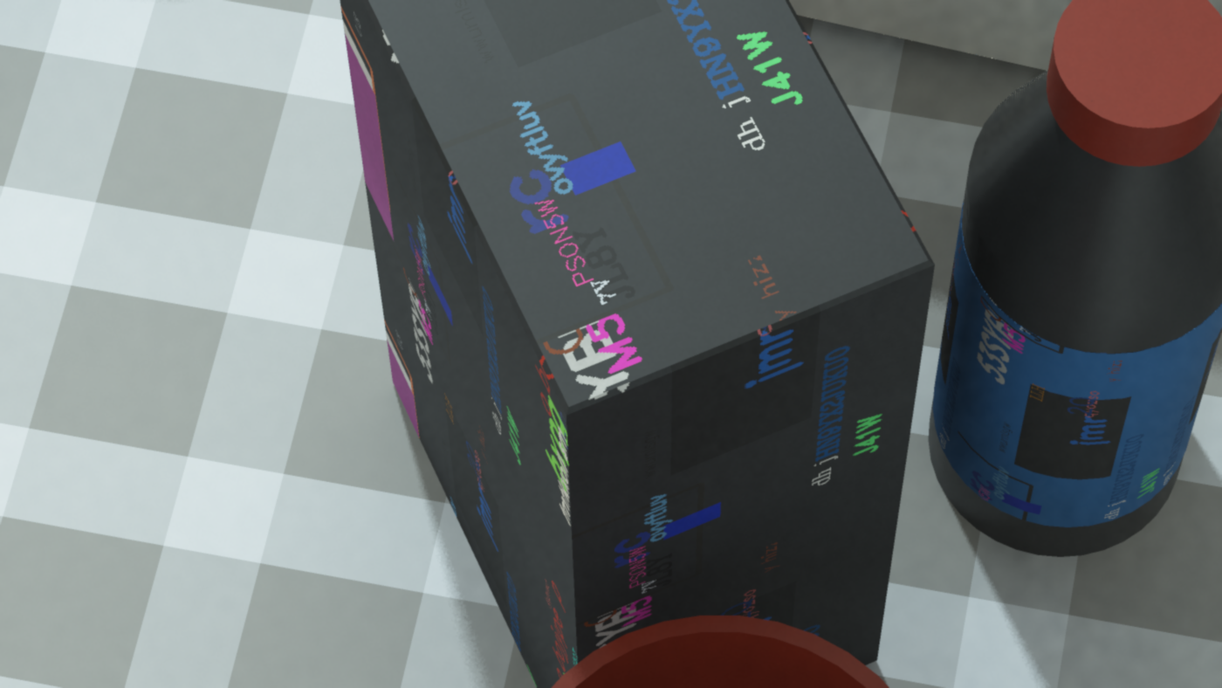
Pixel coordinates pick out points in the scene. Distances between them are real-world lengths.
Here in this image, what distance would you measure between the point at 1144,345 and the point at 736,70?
10.7 centimetres

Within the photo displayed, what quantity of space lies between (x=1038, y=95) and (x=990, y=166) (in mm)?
18

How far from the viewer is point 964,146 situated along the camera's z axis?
80.0 centimetres

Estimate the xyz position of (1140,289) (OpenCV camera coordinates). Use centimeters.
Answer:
(9.2, -1.0, 65.8)

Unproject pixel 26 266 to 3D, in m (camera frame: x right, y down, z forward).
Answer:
(-0.122, -0.016, 0.789)

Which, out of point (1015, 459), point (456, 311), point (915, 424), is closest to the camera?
point (456, 311)

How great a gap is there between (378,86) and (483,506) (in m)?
0.110

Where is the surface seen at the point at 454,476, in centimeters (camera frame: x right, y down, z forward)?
(-3.1, 2.6, 74.0)

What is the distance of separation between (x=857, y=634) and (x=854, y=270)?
150 millimetres

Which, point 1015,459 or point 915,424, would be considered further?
point 915,424

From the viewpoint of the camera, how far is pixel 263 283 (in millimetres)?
787

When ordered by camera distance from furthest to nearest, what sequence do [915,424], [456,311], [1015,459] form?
[915,424], [1015,459], [456,311]

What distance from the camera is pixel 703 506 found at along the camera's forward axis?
64.1 centimetres

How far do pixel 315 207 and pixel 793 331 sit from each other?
221 millimetres

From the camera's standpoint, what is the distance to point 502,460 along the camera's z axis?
67.0cm

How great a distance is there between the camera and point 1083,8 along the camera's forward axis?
2.084ft

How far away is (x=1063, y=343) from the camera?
0.675m

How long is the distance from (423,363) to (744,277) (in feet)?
0.450

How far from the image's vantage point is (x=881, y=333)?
0.611 meters

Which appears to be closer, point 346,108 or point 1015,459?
point 1015,459

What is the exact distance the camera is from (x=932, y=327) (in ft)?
2.562

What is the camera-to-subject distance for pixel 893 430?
2.128 feet
